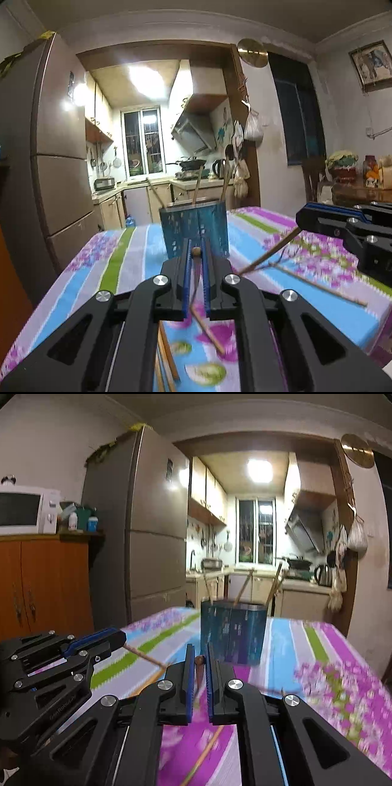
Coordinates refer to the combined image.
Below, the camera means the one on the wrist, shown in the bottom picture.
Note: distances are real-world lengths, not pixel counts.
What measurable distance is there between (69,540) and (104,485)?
0.443 m

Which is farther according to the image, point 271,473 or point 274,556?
point 274,556

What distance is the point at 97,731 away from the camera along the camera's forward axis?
0.045 metres

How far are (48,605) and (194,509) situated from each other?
2150 millimetres

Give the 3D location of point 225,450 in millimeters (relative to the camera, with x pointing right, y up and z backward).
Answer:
(276, 1360, -1424)

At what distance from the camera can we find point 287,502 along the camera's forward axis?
2.348 meters

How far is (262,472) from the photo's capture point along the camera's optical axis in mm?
2198

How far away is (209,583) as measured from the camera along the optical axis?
211.4 cm

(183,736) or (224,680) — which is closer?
(224,680)

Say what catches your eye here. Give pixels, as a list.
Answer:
- orange cabinet (34,581)
- wooden chopstick (200,673)

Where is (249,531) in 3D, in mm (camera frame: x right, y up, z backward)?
(1040, 1143, -3410)

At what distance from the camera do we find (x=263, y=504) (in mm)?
3198

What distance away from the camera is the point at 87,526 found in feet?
2.760

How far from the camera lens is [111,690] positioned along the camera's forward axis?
0.924 feet

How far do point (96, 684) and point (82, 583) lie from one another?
29.80 inches

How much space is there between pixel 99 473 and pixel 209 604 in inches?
48.19

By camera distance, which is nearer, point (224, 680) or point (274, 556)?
point (224, 680)

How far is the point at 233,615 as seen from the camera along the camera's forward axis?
1.228ft
